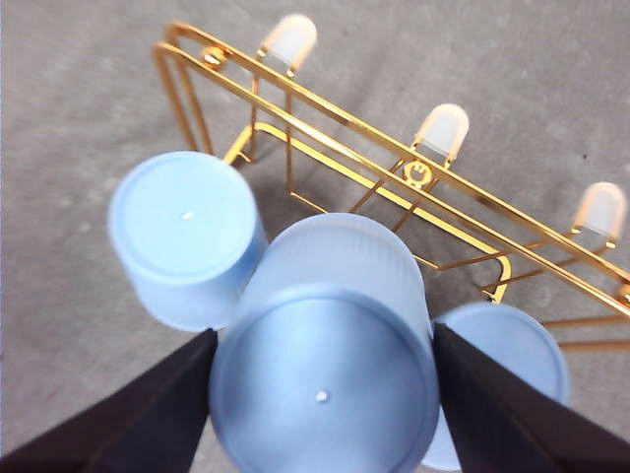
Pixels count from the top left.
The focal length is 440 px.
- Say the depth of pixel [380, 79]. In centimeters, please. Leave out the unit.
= 36.7
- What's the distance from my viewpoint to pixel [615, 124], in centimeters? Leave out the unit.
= 37.7
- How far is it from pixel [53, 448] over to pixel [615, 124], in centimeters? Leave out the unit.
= 44.2
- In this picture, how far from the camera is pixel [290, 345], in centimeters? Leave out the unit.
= 10.6
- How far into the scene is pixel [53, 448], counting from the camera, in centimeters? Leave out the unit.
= 7.0
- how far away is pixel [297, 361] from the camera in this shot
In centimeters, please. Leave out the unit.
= 10.6
